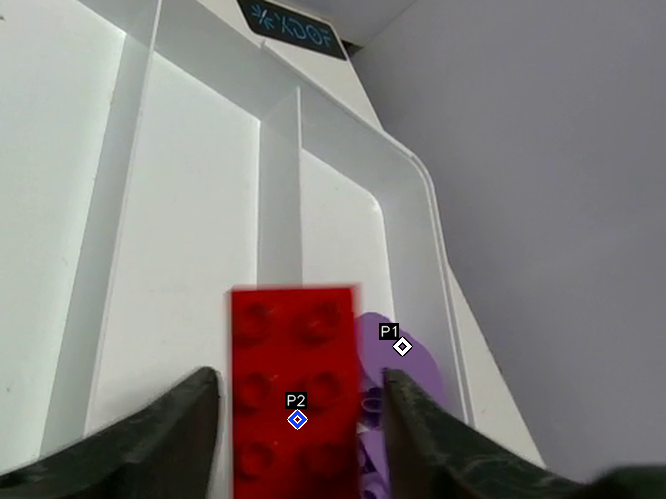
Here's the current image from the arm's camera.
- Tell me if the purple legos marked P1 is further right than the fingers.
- yes
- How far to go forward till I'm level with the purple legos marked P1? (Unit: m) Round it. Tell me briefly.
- 0.08 m.
